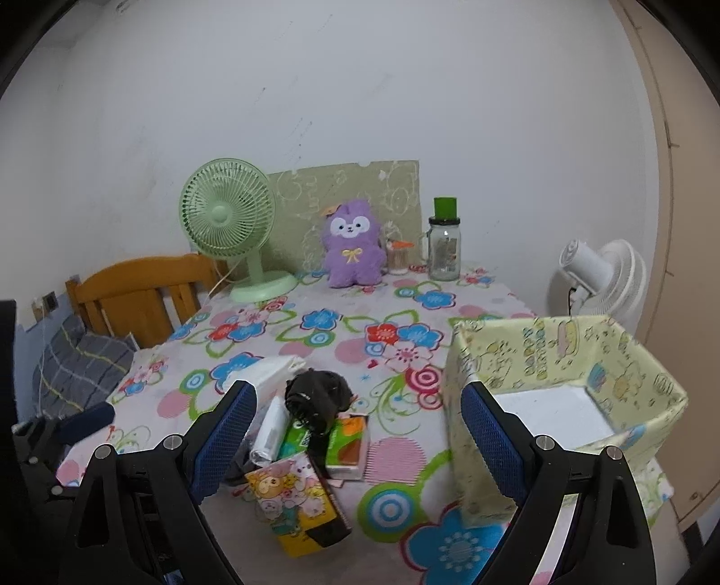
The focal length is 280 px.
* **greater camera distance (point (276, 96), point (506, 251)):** point (506, 251)
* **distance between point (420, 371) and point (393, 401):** 61 mm
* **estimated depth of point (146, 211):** 665 mm
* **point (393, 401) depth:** 292 mm
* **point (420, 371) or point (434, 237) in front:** point (420, 371)
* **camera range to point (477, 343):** 237 mm
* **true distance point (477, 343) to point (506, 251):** 605 mm
